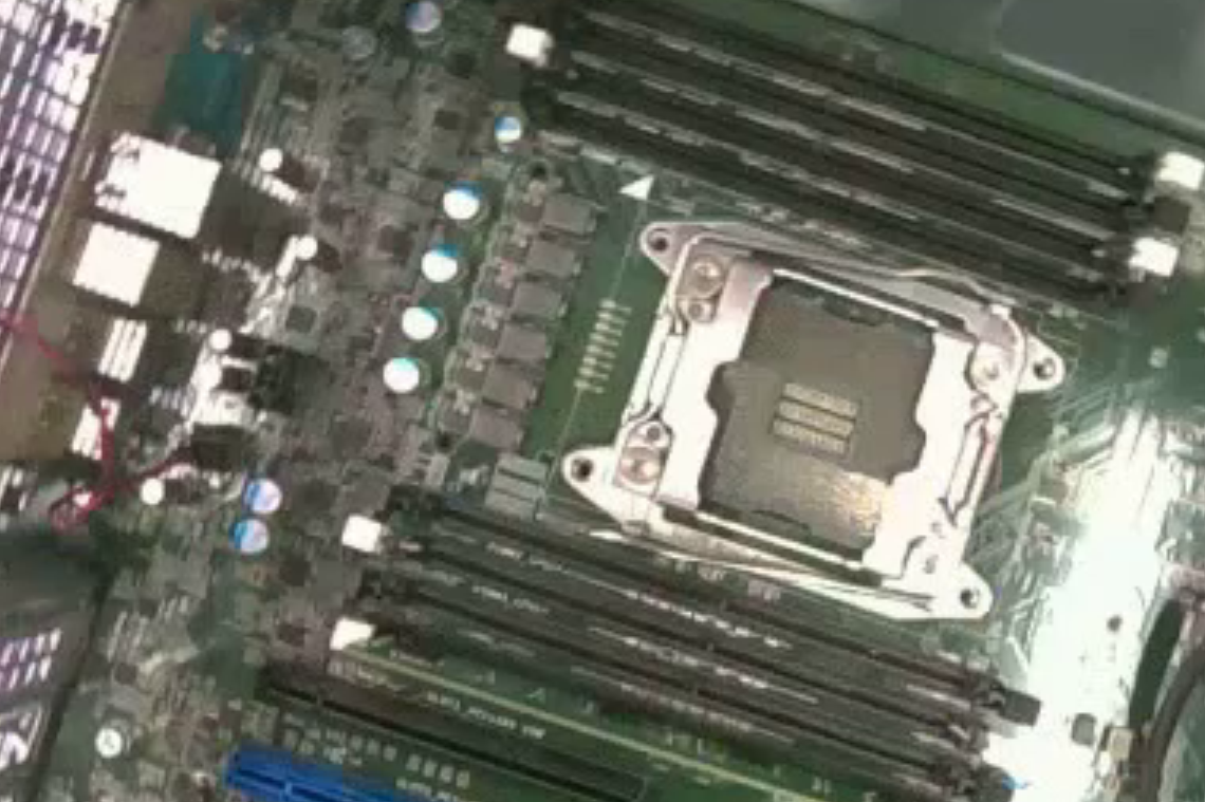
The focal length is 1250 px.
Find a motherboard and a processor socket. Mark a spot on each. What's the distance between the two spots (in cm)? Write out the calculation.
Motherboard: at (708, 416), depth ≈ 30.2 cm
Processor socket: at (816, 416), depth ≈ 30.1 cm
Difference across the image ≈ 2.6 cm
Depth difference = 30.2 - 30.1 = 0.1 cm
Total distance = √(difference across the image² + depth difference²) = √(2.6² + 0.1²) = 2.6 cm
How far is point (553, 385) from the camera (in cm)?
30.1
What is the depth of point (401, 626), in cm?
29.9
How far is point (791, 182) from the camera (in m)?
0.30
